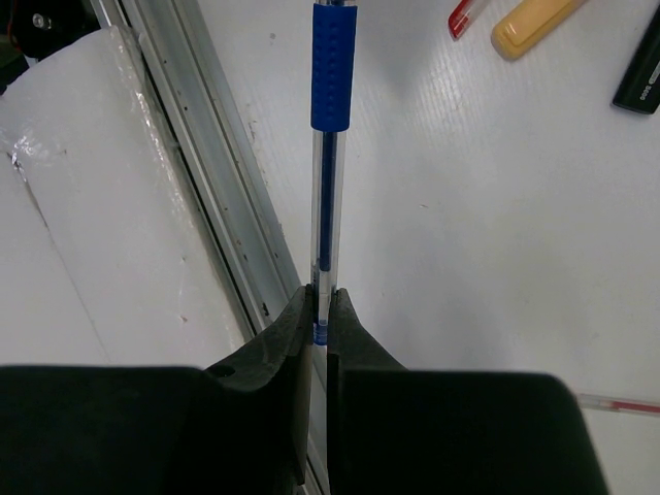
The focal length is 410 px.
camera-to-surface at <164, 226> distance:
33.3 cm
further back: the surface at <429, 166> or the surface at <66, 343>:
the surface at <66, 343>
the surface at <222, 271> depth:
34.4 cm
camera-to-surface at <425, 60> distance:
26.7 cm
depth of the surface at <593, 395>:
29.2 cm
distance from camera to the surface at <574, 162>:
26.1 cm
